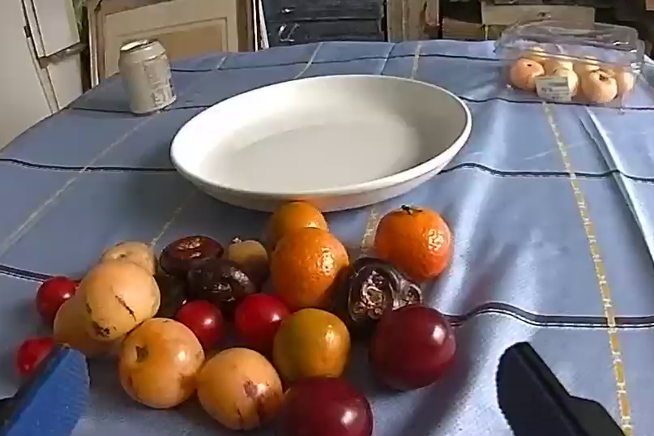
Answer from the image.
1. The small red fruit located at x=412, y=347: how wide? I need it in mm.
39 mm.
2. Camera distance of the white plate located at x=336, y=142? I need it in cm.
45.3 cm.
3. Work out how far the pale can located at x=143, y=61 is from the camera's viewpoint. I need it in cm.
58.2 cm.
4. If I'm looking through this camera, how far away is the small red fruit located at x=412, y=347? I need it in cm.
21.0 cm.
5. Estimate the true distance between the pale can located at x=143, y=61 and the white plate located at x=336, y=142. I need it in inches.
11.3 in.
